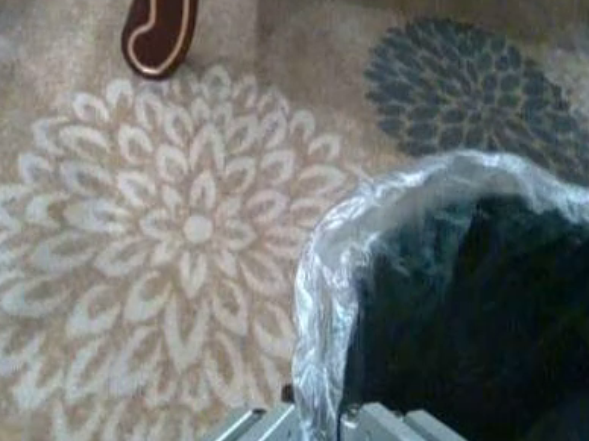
Query: Depth to the spot at pixel (46, 384), please. Use a full sentence.
Result: The spot at pixel (46, 384) has a depth from the camera of 42.5 cm.
Query: If I'm looking through this camera, how far away is the spot at pixel (117, 211)? Use a full sentence.
Result: The spot at pixel (117, 211) sits 53.0 cm from the camera.
Query: Does the spot at pixel (193, 423) fall at a range of less than 50 cm from the camera?
Result: Yes
Query: What depth does the camera see the spot at pixel (53, 390) at? Use a full sentence.
Result: In this image, the depth of the spot at pixel (53, 390) is roughly 42.4 cm.
Query: Need depth of the spot at pixel (135, 161) from the camera. Use a full sentence.
Result: The camera is separated from the spot at pixel (135, 161) by 56.8 cm.
